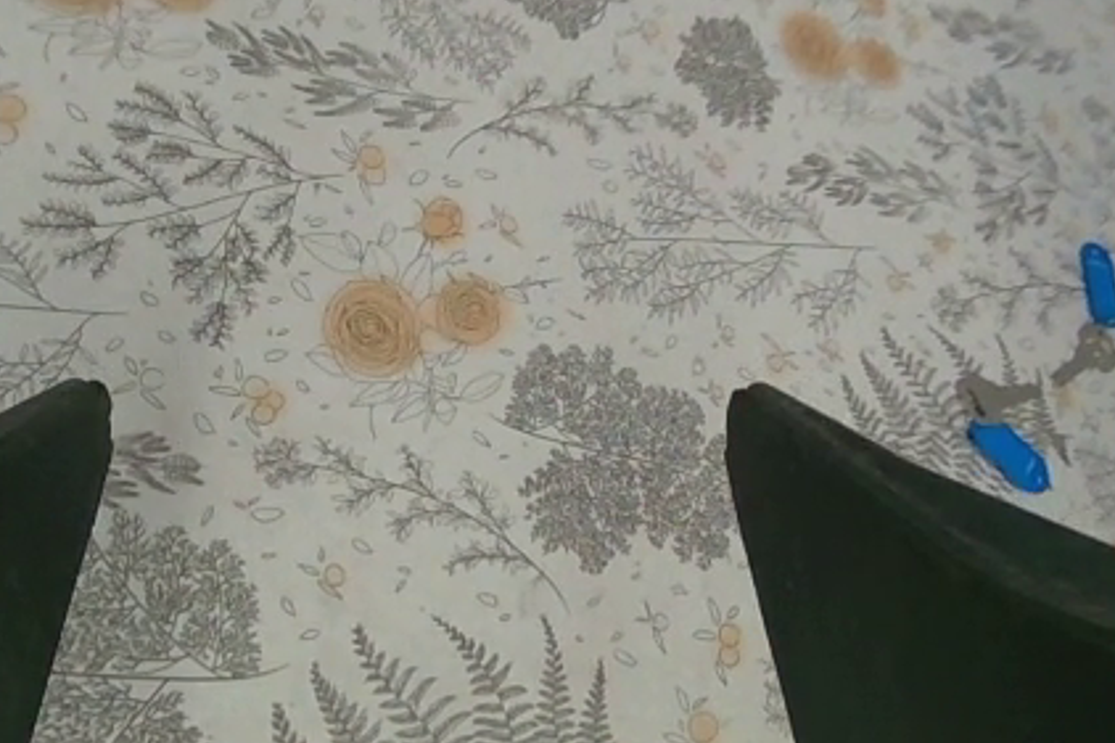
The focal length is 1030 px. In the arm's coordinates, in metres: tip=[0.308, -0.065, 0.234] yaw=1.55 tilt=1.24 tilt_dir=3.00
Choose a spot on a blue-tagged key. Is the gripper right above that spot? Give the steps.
Blue-tagged key: pixel (997, 442)
Spot straight below the gripper: (191, 538)
Gap right in the image ≈ 0.364 m
Gap up in the image ≈ 0.055 m
Image right, in the arm's axes = (cos(yaw), sin(yaw)) = (cos(1.55), sin(1.55)) = (0.021, 1.000)
Image up, in the arm's axes = (-sin(yaw), cos(yaw)) = (-1.000, 0.021)
Move = gap right × image right + gap up × image up = 0.364 × (0.021, 1.000) + 0.055 × (-1.000, 0.021) = (-0.047, 0.365) m
Goal = tip + move = (0.308, -0.065) + (-0.047, 0.365) = (0.261, 0.300) m
Distance to move = √((-0.047)² + 0.365²) = 0.368 m
Lined up (within 0.02 m)? 0.368 ≥ 0.02, so no
